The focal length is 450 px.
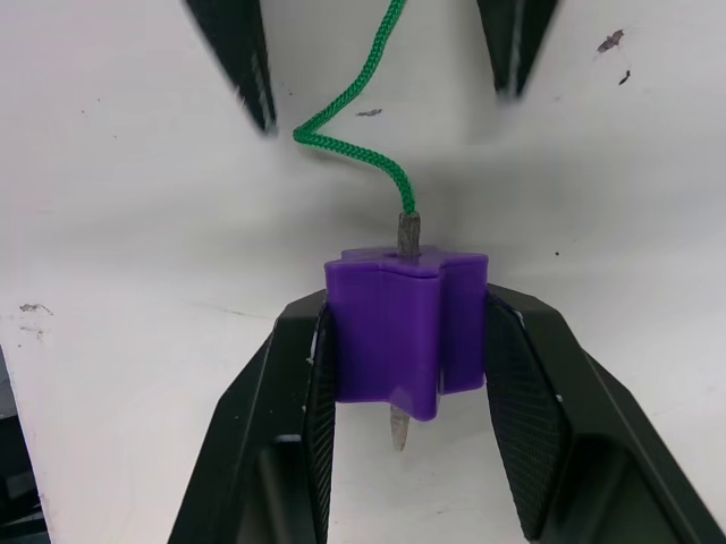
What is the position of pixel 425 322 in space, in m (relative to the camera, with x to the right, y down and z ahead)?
(0.011, 0.009, 0.078)

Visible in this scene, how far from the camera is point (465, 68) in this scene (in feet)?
0.348

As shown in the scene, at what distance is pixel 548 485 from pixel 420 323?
0.102ft

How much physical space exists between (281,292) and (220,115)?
0.045 meters

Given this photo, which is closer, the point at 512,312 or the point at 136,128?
the point at 512,312

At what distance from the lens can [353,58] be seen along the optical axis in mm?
105

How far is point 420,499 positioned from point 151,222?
0.092 m

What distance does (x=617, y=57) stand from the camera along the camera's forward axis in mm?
107

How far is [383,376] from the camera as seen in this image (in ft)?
0.276

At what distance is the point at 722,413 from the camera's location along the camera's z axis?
0.359ft

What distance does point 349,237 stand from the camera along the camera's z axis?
4.21 inches

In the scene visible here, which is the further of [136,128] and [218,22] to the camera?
[136,128]

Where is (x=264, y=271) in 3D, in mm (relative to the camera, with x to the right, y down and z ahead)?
(-24, 0, 108)

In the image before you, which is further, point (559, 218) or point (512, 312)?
point (559, 218)

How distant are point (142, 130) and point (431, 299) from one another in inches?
3.21

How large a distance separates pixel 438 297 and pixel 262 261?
4.8 cm

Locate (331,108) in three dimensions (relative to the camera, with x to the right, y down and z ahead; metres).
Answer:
(-0.008, -0.039, 0.105)

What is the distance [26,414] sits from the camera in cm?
10.6

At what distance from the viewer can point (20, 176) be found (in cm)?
10.6

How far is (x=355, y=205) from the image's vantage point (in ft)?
0.349

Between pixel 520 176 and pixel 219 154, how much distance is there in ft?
0.240
